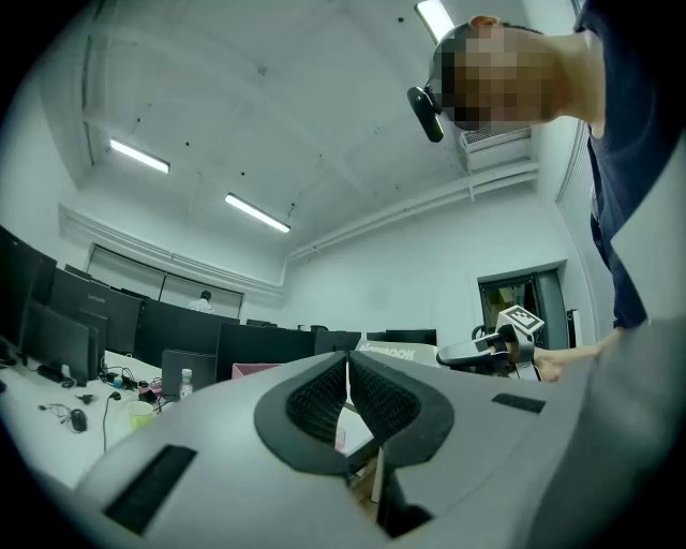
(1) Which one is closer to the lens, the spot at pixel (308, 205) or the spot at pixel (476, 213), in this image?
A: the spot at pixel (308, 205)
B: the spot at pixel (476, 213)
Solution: B
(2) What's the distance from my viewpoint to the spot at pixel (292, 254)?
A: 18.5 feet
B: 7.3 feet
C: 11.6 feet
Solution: C
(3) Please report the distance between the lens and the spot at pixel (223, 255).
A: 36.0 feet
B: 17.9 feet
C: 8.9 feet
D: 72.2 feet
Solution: C
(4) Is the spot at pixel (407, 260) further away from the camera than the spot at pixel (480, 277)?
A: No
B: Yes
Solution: B
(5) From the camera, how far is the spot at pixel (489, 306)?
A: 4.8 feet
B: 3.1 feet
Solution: A
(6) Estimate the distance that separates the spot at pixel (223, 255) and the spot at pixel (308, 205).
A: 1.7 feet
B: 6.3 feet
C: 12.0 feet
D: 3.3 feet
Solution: B
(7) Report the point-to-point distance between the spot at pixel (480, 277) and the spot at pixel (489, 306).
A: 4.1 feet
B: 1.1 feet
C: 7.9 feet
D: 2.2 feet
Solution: B
